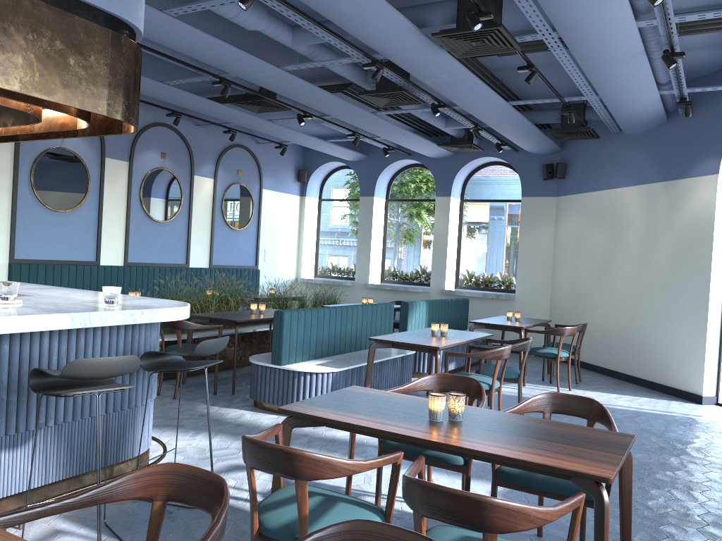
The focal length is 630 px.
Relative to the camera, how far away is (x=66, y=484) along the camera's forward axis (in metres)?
3.47

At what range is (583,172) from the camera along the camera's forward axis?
9729 millimetres

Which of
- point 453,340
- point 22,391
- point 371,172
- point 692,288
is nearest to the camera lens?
point 22,391

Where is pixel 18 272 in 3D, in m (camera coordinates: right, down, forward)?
(-4.26, 0.02, 7.78)

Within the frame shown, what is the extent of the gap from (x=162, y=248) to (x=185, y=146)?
1708 mm

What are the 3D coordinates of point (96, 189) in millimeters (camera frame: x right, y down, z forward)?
(-3703, -1132, 8769)

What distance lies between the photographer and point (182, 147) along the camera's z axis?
33.1 ft

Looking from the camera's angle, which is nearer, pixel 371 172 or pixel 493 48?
pixel 493 48

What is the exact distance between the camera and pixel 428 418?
284 centimetres

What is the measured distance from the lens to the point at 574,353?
8.14 metres

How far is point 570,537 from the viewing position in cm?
211

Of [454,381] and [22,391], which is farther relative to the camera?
[454,381]

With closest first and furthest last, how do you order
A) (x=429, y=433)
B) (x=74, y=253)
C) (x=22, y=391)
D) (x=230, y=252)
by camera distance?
(x=429, y=433)
(x=22, y=391)
(x=74, y=253)
(x=230, y=252)

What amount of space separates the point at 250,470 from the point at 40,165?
281 inches

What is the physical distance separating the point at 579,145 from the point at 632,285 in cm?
259

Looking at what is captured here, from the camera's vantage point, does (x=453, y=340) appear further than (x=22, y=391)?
Yes

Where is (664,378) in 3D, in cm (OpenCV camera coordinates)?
(382, 136, 786)

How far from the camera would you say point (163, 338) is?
6.15 metres

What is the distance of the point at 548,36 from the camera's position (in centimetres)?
544

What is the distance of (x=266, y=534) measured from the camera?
2310mm

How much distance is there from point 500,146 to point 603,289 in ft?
8.95

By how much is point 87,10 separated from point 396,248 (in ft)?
30.4

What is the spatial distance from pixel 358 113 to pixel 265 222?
4198 mm
